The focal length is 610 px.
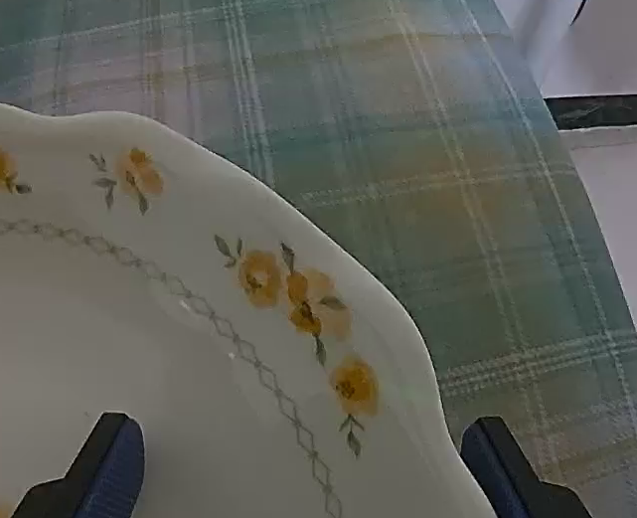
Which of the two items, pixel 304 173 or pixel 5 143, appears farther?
pixel 304 173

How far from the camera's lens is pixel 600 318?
140 millimetres

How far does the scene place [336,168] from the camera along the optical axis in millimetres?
158

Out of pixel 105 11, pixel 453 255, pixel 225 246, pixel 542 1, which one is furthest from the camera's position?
pixel 542 1

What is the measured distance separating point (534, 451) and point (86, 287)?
105mm

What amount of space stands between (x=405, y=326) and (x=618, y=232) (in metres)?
1.016

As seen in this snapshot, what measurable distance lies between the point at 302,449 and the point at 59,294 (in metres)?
0.064

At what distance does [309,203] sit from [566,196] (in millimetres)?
69

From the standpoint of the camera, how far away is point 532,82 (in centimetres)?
17.3

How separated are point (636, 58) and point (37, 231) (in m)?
1.040

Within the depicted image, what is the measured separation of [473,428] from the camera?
10.5cm

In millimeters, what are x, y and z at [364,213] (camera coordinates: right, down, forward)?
(11, -11, 152)

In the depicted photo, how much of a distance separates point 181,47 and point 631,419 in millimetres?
164

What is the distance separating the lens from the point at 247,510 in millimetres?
109

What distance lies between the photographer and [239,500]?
0.110 m

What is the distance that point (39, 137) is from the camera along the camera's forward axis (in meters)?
0.123

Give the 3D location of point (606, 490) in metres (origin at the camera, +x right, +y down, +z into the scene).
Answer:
(0.066, 0.052, 0.122)

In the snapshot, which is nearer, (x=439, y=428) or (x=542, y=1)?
(x=439, y=428)

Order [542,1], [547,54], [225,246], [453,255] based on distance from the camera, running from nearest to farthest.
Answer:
[225,246]
[453,255]
[547,54]
[542,1]

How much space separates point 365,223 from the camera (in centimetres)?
15.1

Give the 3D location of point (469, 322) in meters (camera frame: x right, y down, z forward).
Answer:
(0.035, 0.015, 0.140)

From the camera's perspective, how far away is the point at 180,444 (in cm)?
11.6

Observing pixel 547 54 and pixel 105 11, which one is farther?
pixel 547 54
